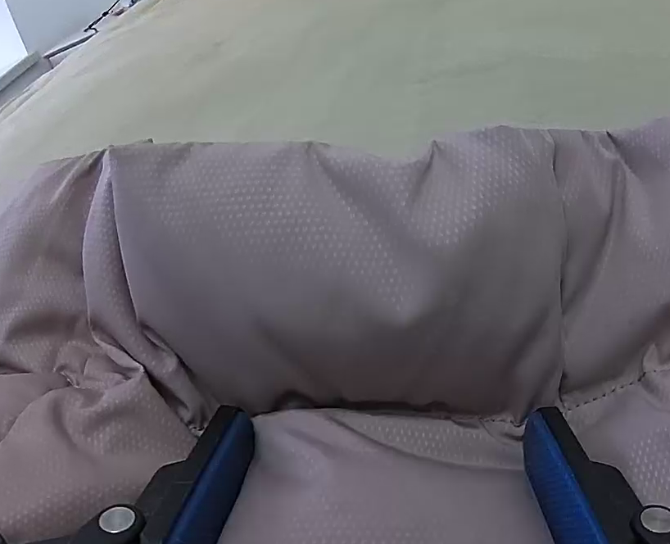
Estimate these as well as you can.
### Relative to the camera, is pixel (296, 65) nearer than pixel (91, 27)?
Yes

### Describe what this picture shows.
A gripper with two blue-padded fingers is at a puffy, mauve-grey quilted fabric item lying on a pale green surface.

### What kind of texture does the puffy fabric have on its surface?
It has a fine pattern of small, pale dots across it.

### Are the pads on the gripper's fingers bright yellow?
No, they're blue.

